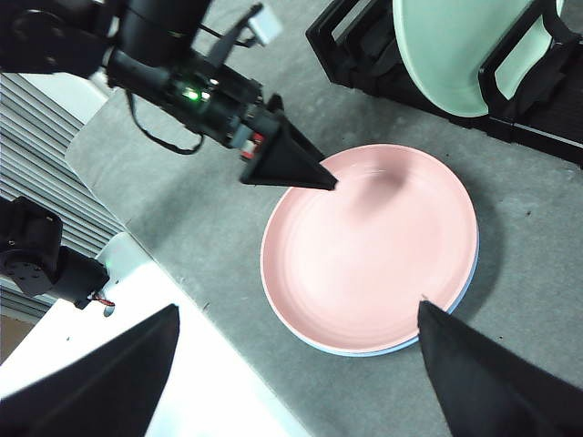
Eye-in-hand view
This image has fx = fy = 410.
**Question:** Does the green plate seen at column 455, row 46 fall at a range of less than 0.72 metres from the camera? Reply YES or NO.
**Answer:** YES.

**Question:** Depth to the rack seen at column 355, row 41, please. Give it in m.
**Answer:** 0.465

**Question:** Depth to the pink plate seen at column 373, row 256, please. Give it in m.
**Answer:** 0.383

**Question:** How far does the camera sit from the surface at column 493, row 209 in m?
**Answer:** 0.360

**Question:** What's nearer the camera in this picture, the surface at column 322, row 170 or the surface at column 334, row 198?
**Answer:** surface at column 322, row 170

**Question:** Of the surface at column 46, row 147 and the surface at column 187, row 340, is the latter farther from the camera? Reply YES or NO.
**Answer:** NO.

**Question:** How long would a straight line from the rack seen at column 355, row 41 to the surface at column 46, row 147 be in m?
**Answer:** 1.294

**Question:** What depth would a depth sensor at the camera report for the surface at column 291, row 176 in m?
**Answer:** 0.349

